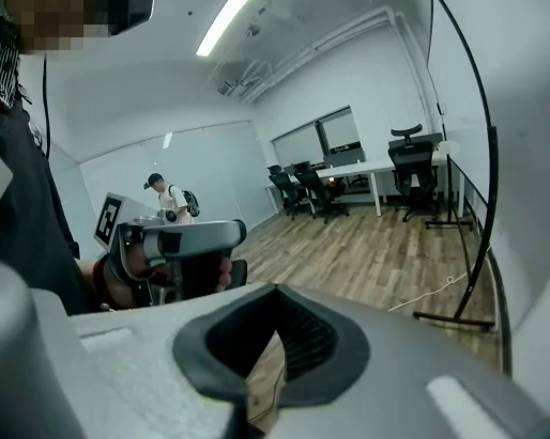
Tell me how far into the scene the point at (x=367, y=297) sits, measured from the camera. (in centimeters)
117.0 centimeters.

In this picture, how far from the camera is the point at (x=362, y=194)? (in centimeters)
306.0 centimeters.

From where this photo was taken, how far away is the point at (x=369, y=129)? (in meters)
2.175 meters.

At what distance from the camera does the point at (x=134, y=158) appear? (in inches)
82.6 inches.

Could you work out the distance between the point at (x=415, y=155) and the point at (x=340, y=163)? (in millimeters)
1491 millimeters.

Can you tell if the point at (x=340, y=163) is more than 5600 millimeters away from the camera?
No.

